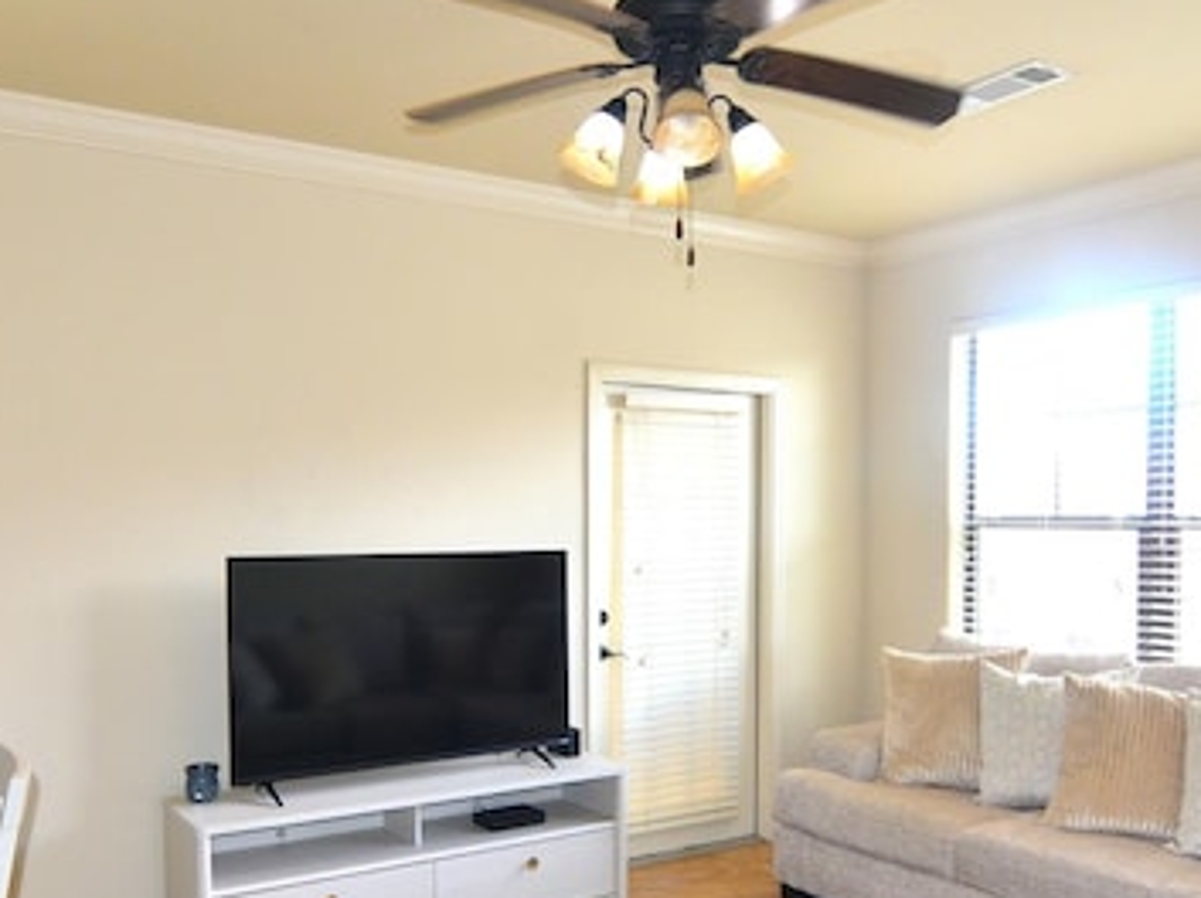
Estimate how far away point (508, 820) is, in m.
4.289
